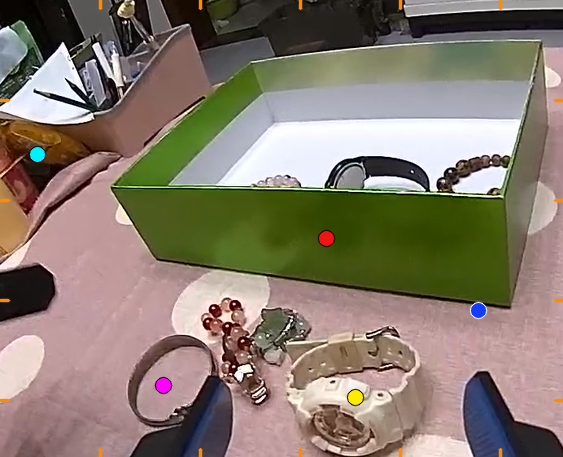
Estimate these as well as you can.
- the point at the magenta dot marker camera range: 292 millimetres.
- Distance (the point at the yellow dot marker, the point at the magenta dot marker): 144 millimetres.
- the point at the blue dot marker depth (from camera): 253 millimetres.
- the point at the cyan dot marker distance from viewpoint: 592 millimetres.
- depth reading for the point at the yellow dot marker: 195 millimetres.
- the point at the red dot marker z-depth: 279 millimetres.
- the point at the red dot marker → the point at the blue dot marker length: 93 millimetres.
